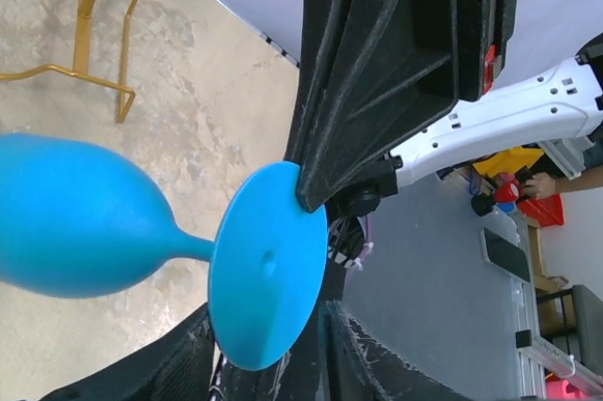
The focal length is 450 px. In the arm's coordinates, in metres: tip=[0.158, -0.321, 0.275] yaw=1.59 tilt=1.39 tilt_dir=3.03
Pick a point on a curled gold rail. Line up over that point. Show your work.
Curled gold rail: at (81, 76)
Spot straight below the gripper: (259, 320)
Gap right in the picture ≈ -0.074 m
Gap up in the picture ≈ 0.254 m
Picture right, in the arm's axes = (cos(yaw), sin(yaw)) = (cos(1.59), sin(1.59)) = (-0.019, 1.000)
Picture up, in the arm's axes = (-sin(yaw), cos(yaw)) = (-1.000, -0.019)
Move = gap right × picture right + gap up × picture up = -0.074 × (-0.019, 1.000) + 0.254 × (-1.000, -0.019) = (-0.253, -0.079) m
Goal = tip + move = (0.158, -0.321) + (-0.253, -0.079) = (-0.095, -0.400) m
Distance to move = √((-0.253)² + (-0.079)²) = 0.265 m
Lined up before the move (within 0.02 m)? 0.265 ≥ 0.02, so no
